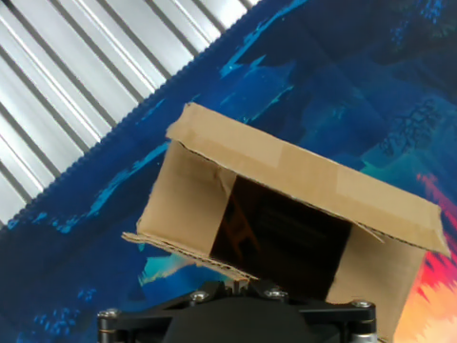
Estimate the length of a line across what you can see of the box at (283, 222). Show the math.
Actual span ~ 20.7 cm
Endpoints: (160, 171), (415, 277)
Apparent span = sqrt((415 - 160)**2 + (277 - 171)**2) = 276 px
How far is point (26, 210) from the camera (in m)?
0.457
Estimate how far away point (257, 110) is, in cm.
47.2
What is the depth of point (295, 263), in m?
0.445
